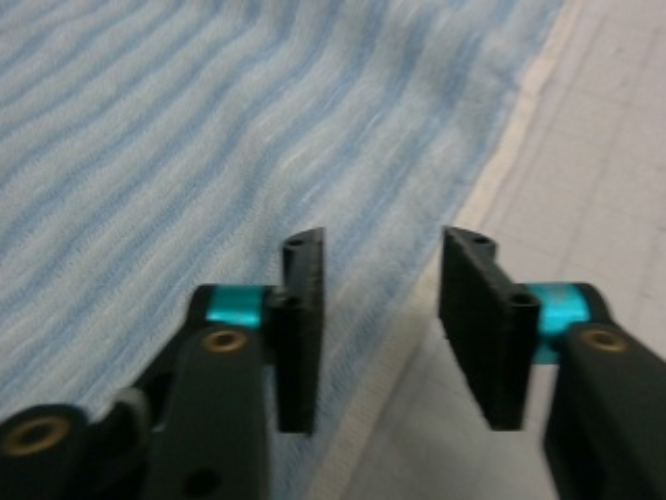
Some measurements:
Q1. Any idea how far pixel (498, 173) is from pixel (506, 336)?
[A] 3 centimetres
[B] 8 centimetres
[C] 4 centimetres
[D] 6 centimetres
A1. [B]

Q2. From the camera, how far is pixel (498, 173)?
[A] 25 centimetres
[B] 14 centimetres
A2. [B]

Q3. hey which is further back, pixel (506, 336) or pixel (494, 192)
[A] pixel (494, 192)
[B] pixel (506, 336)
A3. [A]

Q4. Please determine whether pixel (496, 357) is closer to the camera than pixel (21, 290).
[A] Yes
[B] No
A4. [A]

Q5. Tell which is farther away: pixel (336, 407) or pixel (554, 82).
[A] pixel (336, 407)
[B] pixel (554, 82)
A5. [B]

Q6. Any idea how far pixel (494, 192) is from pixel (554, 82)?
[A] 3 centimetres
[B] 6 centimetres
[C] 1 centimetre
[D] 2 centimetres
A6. [B]

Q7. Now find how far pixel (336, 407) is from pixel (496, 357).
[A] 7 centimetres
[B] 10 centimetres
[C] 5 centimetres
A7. [C]

